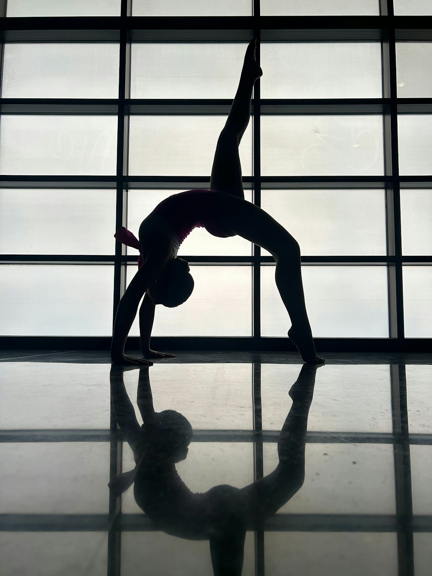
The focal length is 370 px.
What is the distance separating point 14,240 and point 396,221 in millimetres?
3335

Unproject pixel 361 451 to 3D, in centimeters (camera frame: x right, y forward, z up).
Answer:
(21, 53, -23)

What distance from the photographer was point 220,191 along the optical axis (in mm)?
1855

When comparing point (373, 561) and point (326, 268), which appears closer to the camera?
point (373, 561)

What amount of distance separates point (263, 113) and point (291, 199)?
847mm

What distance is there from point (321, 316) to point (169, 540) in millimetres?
3150

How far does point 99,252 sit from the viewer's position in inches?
129

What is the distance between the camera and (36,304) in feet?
10.9

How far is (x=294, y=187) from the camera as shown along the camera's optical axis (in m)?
3.32

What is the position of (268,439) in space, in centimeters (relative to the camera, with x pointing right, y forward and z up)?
(8, 59, -24)

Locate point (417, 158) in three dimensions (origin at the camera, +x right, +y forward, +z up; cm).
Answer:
(180, 332, 115)

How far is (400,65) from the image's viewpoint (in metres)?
3.45

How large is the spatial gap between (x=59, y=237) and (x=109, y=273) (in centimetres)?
54

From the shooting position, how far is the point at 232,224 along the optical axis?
1788 mm

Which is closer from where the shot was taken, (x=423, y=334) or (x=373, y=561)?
(x=373, y=561)

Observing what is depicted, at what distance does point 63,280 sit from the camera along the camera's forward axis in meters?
3.31

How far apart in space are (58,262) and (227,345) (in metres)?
1.64

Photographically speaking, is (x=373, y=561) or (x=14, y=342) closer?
(x=373, y=561)

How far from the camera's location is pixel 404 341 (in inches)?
122

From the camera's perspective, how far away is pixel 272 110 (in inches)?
133

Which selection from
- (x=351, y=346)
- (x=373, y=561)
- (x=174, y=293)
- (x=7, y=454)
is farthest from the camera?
(x=351, y=346)

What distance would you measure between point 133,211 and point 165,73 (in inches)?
53.1

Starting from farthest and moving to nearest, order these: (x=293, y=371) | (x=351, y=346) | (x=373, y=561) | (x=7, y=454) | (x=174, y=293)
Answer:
1. (x=351, y=346)
2. (x=174, y=293)
3. (x=293, y=371)
4. (x=7, y=454)
5. (x=373, y=561)
